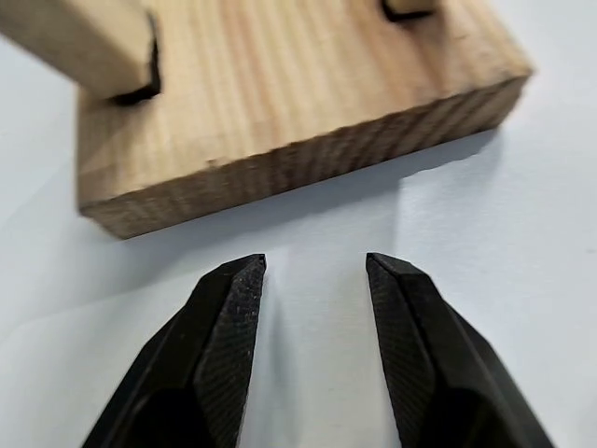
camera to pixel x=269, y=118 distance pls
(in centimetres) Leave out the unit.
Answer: 9.7
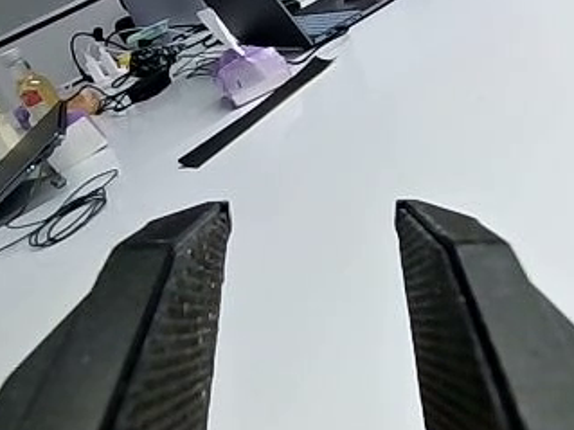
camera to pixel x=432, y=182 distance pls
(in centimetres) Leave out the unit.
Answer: 40.7
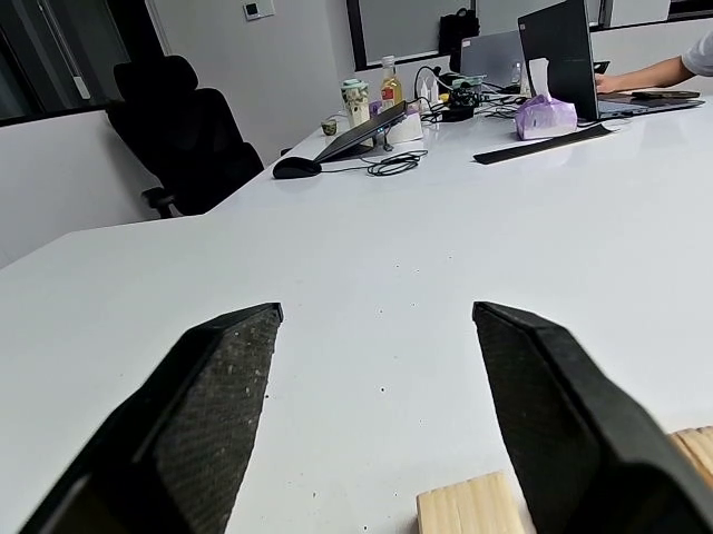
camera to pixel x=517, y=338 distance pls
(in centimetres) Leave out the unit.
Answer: 7.2
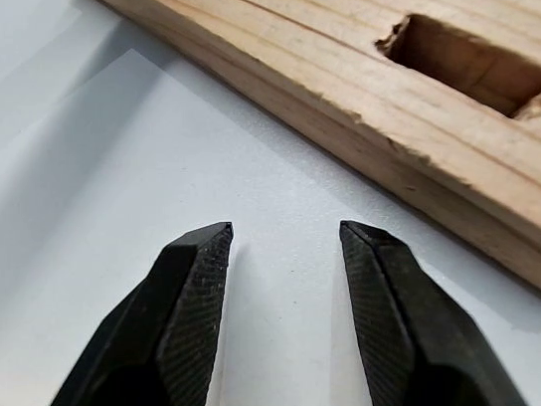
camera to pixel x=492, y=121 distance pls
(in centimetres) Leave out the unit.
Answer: 7.7
